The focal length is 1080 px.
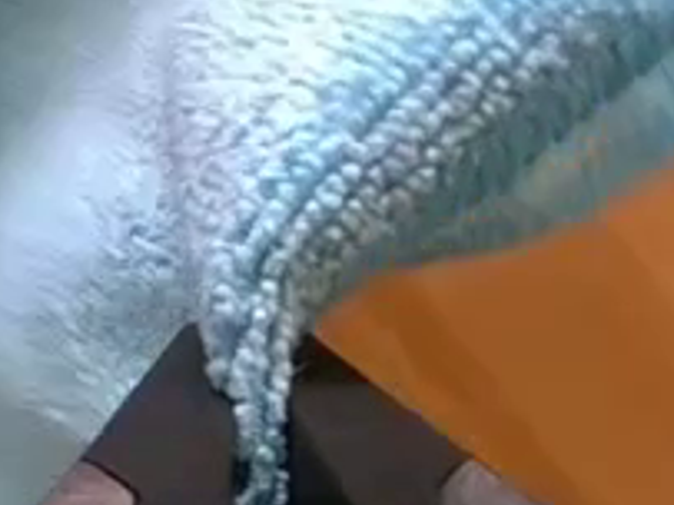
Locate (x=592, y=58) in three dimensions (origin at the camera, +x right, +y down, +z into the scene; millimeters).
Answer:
(24, -19, 108)

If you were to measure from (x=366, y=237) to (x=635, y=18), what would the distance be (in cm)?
3.5

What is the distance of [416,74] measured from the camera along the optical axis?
0.103m

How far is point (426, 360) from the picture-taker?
0.208m

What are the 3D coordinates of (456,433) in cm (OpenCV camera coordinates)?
(2.1, 3.4, 21.2)

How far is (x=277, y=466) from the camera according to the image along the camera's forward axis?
3.47 inches

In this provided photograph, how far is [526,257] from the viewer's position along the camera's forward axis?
0.208 m

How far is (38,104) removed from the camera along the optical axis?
18.4 centimetres

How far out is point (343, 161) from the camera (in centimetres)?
9.9

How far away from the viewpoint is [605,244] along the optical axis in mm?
211

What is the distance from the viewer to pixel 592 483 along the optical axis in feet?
0.716

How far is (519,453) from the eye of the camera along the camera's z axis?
21.5 cm

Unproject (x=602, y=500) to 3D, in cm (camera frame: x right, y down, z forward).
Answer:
(4.8, 4.6, 21.9)
